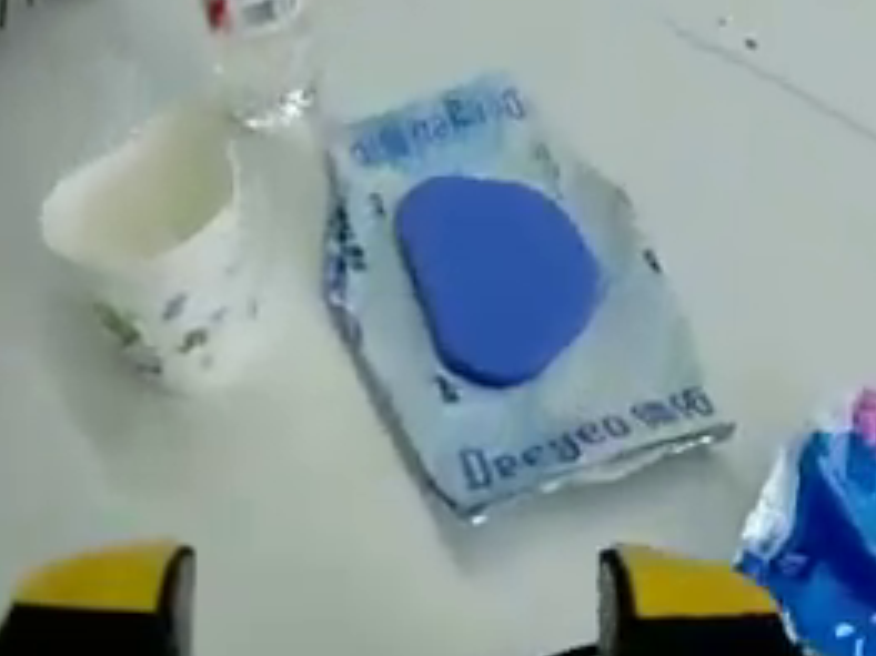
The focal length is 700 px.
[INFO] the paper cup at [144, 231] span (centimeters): 9.3
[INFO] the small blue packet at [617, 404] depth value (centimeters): 22.9
